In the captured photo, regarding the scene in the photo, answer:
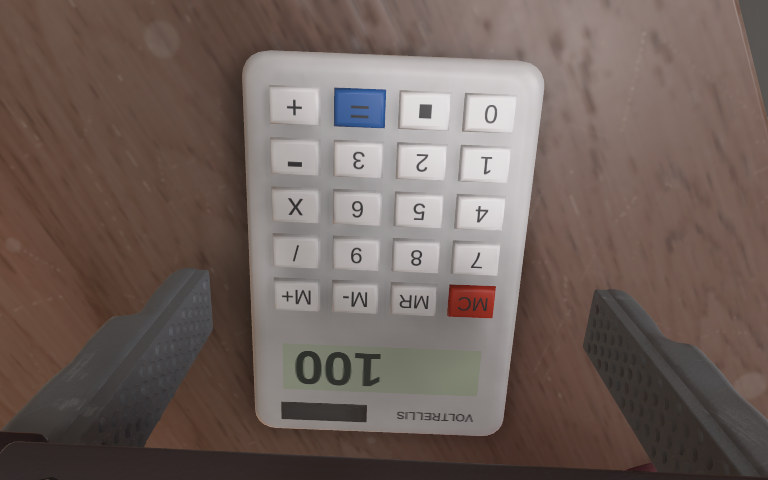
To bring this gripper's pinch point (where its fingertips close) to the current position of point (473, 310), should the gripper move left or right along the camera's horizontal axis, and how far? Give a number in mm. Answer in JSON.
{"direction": "right", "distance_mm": 28}

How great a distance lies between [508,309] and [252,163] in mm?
106

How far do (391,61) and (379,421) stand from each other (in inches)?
5.40

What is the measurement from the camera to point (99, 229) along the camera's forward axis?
0.699 feet

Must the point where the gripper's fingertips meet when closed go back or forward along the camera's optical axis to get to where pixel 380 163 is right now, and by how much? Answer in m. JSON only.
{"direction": "forward", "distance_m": 0.023}

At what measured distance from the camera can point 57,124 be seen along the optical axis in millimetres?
199

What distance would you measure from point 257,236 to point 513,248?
0.092 metres

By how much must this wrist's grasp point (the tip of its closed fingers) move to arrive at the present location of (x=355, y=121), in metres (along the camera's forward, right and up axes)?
(0.019, -0.014, 0.060)

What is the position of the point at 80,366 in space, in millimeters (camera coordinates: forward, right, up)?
(111, -61, -26)

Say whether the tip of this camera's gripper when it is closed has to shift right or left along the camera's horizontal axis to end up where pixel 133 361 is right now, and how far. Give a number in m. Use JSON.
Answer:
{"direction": "left", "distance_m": 0.057}

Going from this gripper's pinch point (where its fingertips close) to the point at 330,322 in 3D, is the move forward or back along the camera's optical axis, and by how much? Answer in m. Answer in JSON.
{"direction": "forward", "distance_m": 0.044}

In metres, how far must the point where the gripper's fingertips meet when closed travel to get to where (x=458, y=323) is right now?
0.051

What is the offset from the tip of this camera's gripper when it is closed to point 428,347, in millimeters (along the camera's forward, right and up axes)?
(47, 12, -21)

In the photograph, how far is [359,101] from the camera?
17.9 cm

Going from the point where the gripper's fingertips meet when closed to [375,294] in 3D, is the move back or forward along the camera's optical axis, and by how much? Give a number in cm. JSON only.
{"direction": "forward", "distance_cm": 3.8}

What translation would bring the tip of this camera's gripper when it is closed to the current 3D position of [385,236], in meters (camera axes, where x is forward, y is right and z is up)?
(0.034, -0.004, 0.022)

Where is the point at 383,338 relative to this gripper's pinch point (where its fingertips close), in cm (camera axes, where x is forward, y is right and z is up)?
(4.6, -0.5, -1.7)

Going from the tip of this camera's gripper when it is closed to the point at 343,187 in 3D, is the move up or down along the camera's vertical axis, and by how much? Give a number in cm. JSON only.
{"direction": "up", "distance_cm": 3.9}

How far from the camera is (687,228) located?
210 millimetres

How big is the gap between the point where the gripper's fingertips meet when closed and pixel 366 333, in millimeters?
49
